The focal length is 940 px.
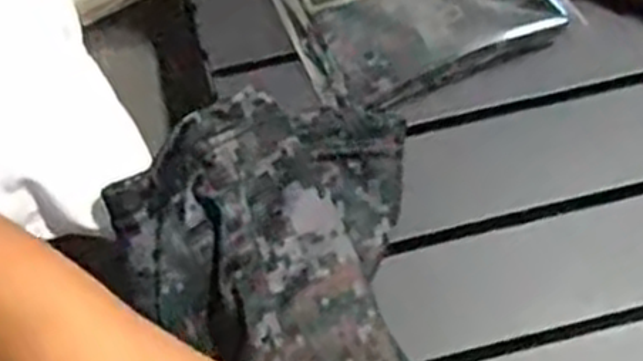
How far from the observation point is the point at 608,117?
0.49 meters

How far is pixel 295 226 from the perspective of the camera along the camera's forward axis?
0.44 metres

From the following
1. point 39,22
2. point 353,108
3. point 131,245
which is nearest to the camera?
point 131,245

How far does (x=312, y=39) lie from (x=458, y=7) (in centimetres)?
8.0

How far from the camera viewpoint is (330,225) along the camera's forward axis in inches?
17.52

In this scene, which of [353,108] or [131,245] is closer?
[131,245]

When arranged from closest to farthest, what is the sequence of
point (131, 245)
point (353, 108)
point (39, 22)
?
point (131, 245) → point (353, 108) → point (39, 22)

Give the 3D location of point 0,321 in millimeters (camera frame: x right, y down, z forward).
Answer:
(-80, 35, 237)

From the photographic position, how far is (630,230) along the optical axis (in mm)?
460

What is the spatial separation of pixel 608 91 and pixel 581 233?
8.4 centimetres

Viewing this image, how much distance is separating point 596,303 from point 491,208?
0.07 metres

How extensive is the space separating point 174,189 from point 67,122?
0.791ft

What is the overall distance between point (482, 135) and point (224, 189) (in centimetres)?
13.6

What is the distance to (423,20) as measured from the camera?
1.638 ft

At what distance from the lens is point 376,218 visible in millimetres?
455

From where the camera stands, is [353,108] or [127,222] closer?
[127,222]

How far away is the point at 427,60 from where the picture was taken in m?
0.49

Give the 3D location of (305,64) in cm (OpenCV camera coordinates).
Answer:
(-0.9, -6.1, 48.9)

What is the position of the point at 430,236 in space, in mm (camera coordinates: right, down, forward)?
(53, 27, 461)

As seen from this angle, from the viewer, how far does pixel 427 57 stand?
48.6 centimetres

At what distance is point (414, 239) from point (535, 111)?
0.10 metres

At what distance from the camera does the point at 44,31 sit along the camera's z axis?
639 mm

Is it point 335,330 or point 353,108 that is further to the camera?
point 353,108
